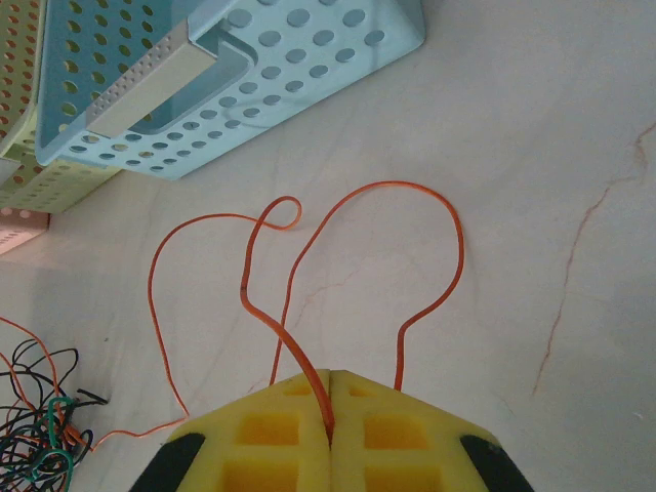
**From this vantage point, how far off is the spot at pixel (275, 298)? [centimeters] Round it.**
Estimated at 21 cm.

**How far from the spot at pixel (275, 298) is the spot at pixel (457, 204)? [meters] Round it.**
Approximately 0.10 m.

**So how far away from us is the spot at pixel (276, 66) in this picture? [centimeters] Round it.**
Somewhere near 17 cm.

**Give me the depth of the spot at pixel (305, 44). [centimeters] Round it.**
It's about 16 cm away.

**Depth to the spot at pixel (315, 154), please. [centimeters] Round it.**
Looks like 20 cm.

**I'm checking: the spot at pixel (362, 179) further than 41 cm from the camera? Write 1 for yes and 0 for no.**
0

